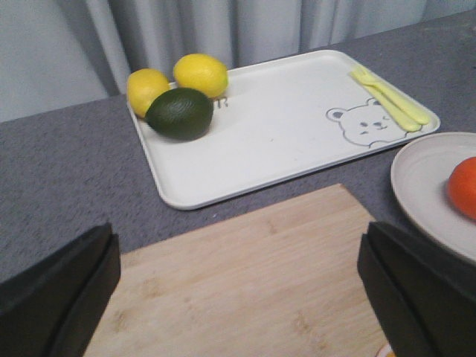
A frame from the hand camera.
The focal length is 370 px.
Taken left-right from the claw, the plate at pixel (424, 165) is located 22 cm to the right.
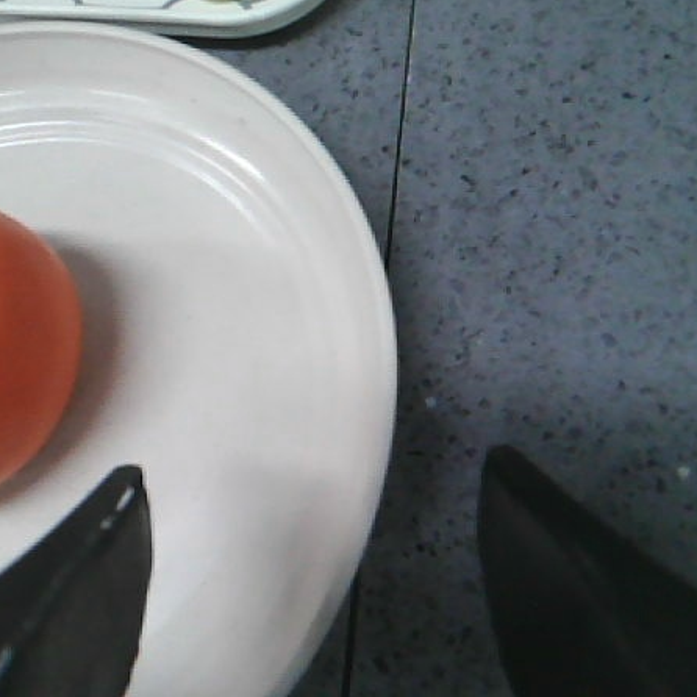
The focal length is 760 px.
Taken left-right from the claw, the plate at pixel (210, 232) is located 3 cm to the left.
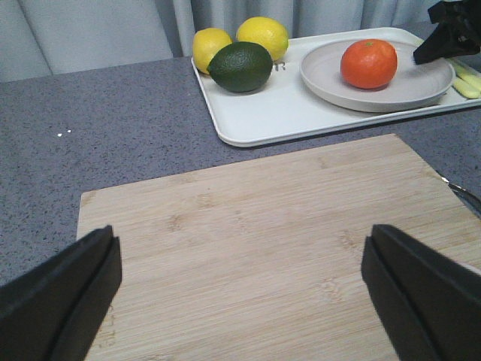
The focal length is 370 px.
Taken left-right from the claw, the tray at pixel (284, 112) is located 6 cm to the right.
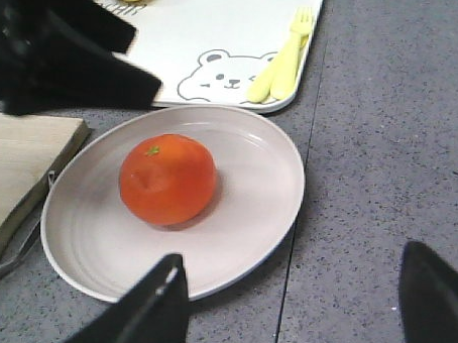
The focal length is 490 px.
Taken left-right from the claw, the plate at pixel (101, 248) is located 14 cm to the left.
